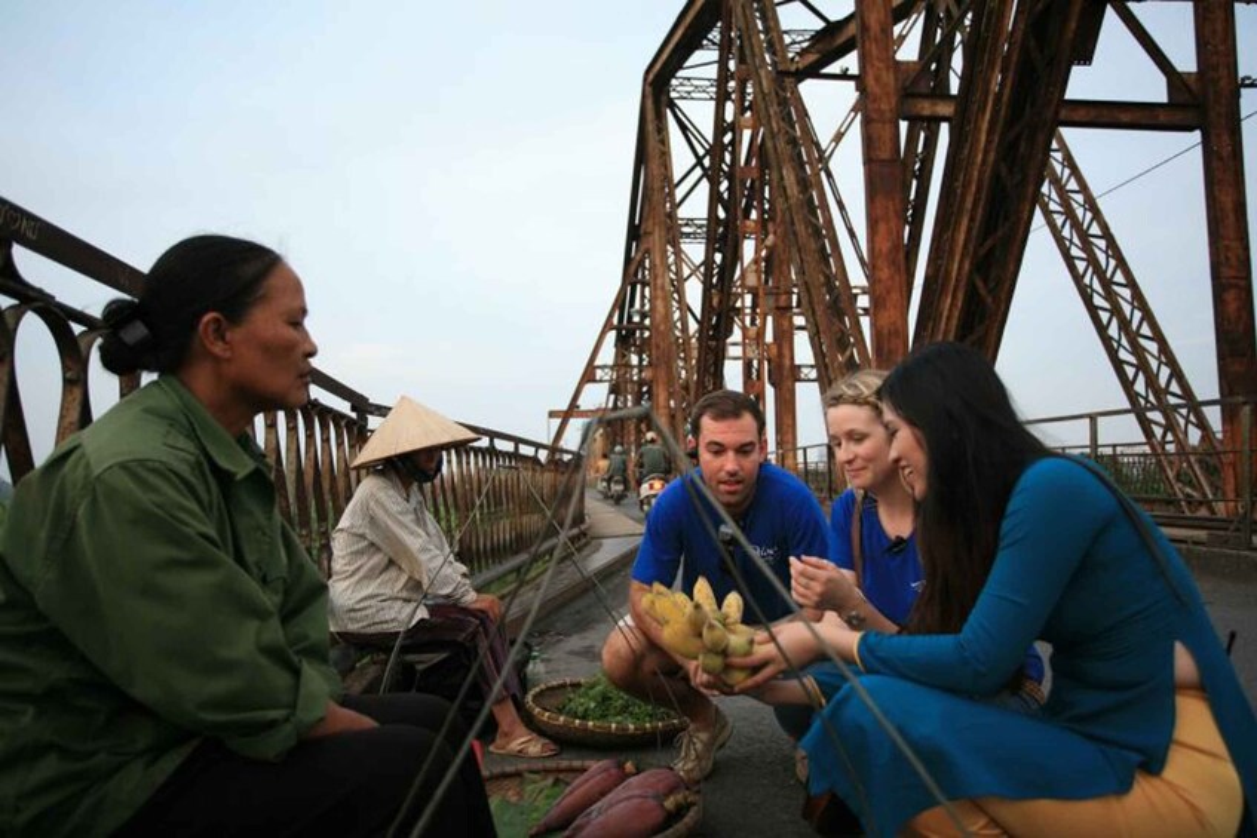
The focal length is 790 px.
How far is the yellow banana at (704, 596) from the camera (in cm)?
201.4
